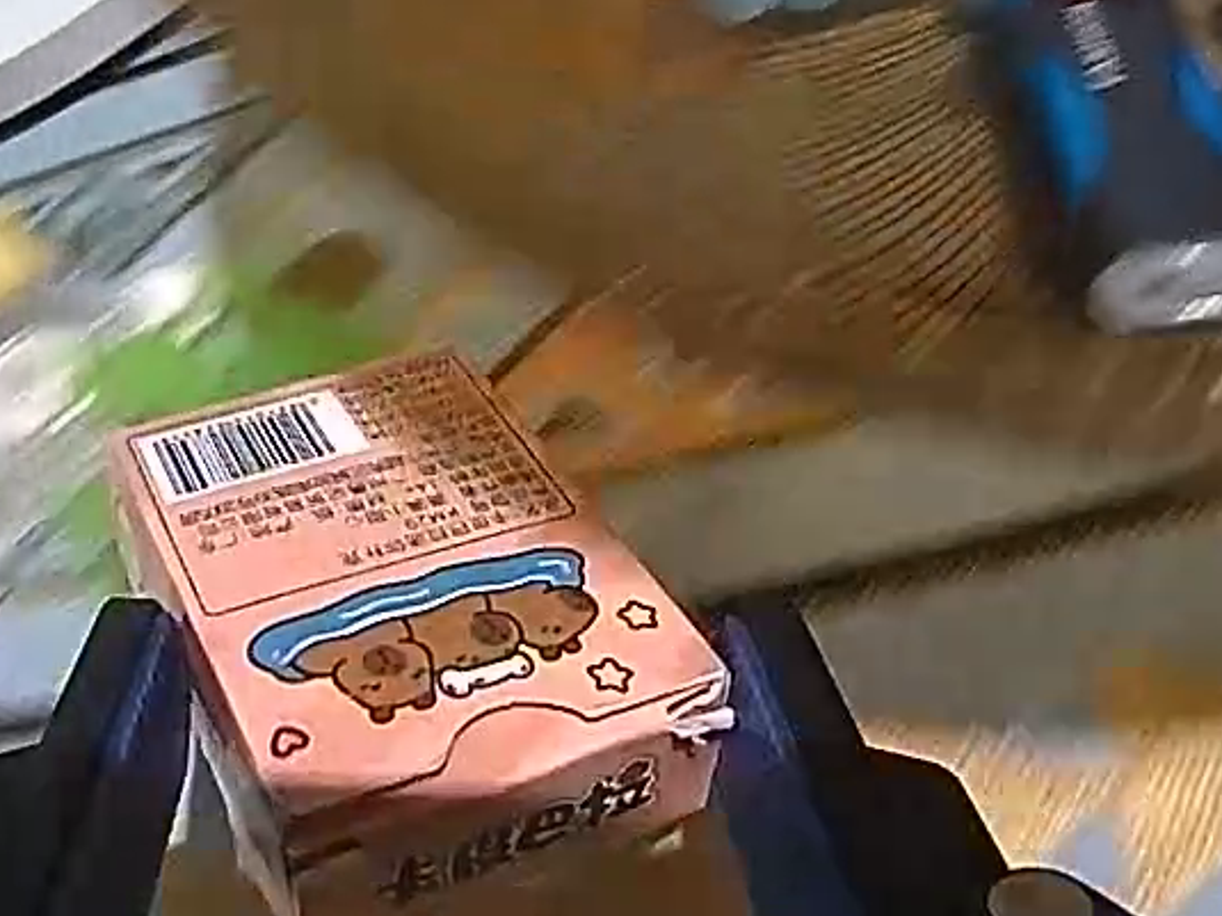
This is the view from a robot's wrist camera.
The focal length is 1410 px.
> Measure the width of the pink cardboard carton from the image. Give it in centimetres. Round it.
4 centimetres
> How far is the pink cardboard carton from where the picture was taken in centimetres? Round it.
11 centimetres
